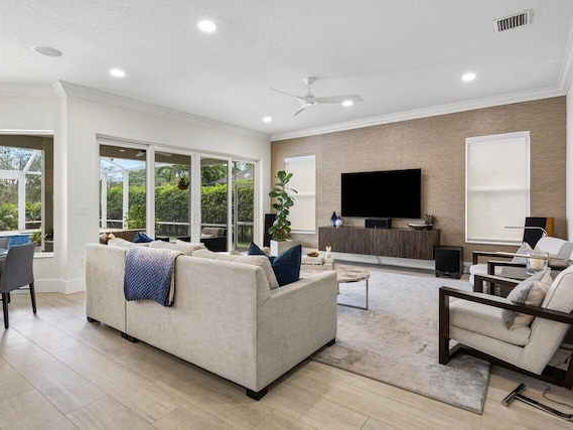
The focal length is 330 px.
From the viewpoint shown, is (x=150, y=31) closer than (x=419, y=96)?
Yes

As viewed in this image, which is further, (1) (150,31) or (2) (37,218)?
(2) (37,218)

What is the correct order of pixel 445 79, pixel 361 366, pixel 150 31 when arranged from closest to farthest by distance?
pixel 361 366 → pixel 150 31 → pixel 445 79

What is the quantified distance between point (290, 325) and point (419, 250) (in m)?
3.93

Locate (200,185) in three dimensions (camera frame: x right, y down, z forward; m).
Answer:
(-1.70, -0.58, 6.59)

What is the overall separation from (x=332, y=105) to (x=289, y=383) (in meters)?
4.50

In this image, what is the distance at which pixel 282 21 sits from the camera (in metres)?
3.03

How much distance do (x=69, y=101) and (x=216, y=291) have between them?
417 cm

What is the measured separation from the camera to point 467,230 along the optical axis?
5364 millimetres

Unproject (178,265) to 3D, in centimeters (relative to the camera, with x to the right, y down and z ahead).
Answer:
(-78, 37, 242)

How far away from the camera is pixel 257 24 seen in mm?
3092

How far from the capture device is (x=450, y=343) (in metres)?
2.75

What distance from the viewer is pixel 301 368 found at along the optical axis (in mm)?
2439

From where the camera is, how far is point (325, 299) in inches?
104

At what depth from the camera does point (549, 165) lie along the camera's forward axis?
466cm

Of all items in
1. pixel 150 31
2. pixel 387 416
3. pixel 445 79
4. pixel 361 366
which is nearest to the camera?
pixel 387 416

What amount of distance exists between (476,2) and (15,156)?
6.17 m

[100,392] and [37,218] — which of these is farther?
[37,218]

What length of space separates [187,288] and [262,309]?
2.15 feet

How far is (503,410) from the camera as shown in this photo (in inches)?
74.1

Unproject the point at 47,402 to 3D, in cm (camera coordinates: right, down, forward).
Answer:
(-146, 115, 206)

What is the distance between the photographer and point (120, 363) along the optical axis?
2554 millimetres

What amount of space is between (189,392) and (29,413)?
0.88 m
